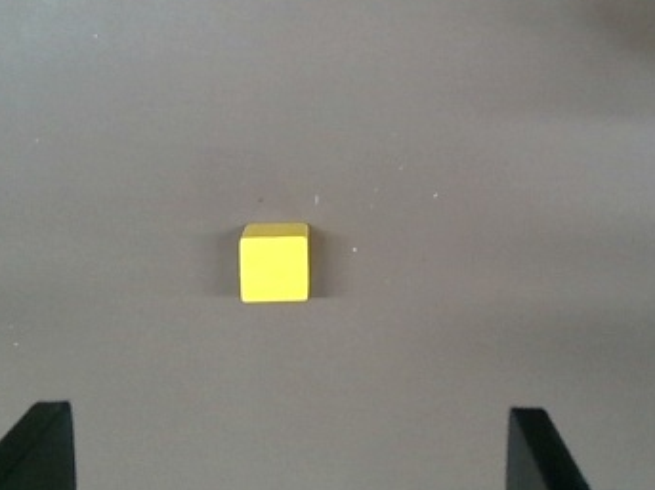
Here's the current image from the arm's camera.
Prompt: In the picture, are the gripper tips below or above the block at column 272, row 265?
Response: In the picture, the gripper tips are below the block at column 272, row 265.

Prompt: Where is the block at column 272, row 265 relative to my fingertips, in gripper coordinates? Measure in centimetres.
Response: It's 4.0 cm to the left, 6.3 cm down and 37.3 cm forward.

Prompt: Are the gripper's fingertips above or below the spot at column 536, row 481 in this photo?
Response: In the photo, the gripper's fingertips are above the spot at column 536, row 481.

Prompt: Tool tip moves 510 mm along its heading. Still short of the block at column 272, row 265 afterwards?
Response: no

